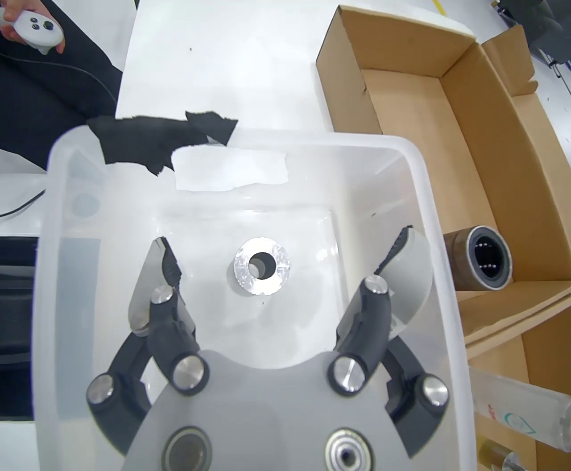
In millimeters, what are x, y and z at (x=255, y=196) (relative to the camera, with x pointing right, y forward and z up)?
(-20, 188, 27)

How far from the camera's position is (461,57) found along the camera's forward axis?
26.9 cm

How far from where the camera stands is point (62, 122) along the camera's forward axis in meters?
0.392

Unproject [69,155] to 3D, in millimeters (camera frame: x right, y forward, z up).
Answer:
(-97, 95, 33)

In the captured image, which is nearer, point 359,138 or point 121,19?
point 359,138

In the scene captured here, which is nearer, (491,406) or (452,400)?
(452,400)

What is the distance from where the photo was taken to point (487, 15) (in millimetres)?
1902

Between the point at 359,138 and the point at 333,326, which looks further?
the point at 333,326

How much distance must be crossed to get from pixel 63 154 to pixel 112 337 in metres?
0.132

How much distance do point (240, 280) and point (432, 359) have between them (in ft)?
0.397

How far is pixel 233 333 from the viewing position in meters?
0.175

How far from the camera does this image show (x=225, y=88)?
234mm

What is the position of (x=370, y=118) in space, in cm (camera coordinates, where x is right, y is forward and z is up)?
(8.1, 18.0, 9.3)

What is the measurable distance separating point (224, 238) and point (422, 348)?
0.164 metres

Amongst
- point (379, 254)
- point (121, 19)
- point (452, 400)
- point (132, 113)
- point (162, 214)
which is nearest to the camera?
point (452, 400)

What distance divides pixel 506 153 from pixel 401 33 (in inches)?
7.59

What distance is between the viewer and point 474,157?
0.272 meters

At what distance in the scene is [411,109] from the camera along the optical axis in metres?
0.274

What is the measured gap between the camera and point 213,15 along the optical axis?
0.261m

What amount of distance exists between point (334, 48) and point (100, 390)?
31.7cm

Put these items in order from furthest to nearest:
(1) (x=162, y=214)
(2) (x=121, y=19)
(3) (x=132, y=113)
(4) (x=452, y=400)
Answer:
(2) (x=121, y=19), (3) (x=132, y=113), (1) (x=162, y=214), (4) (x=452, y=400)

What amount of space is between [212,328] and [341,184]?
15.9 centimetres

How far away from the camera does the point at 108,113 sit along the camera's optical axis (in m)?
0.435
